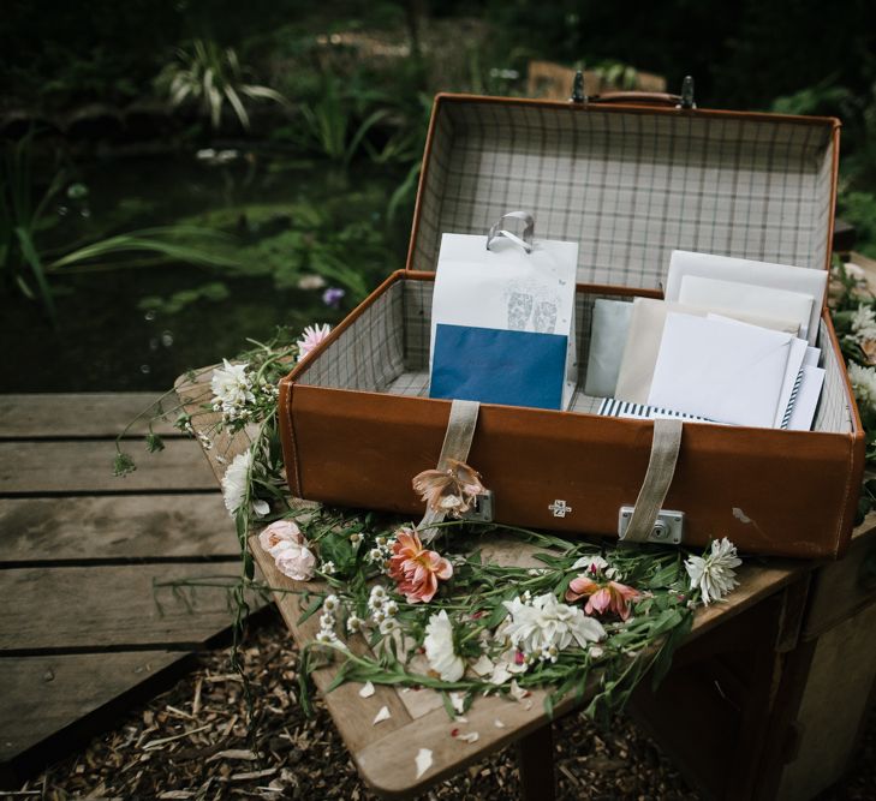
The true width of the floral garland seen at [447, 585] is eighteen centimetres.
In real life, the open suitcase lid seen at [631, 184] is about forty-eight centimetres long.
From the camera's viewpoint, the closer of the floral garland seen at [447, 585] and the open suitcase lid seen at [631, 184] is the floral garland.
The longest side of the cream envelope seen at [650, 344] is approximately eighteen centimetres.
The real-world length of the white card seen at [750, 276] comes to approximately sixteen centimetres.
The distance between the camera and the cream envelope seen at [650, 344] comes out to one hundred twenty-seven centimetres.
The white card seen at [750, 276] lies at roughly one hundred twenty-nine centimetres from the camera.
